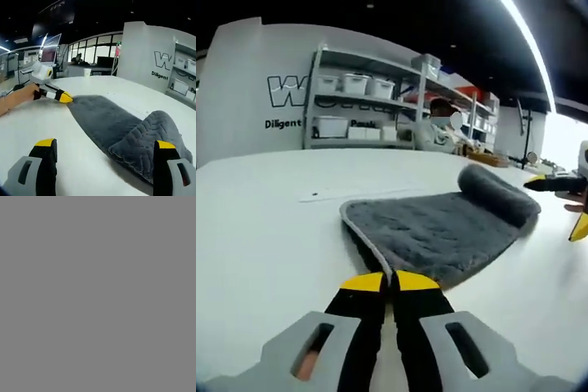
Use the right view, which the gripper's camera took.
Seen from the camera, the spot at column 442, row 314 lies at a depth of 60 mm.
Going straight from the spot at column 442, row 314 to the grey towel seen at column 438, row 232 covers 139 mm.
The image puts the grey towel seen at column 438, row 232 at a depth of 196 mm.
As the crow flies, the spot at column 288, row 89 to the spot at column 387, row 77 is 1595 mm.
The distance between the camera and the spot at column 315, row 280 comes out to 126 mm.
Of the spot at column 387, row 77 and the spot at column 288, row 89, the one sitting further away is the spot at column 387, row 77.
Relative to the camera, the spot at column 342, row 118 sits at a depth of 1969 mm.
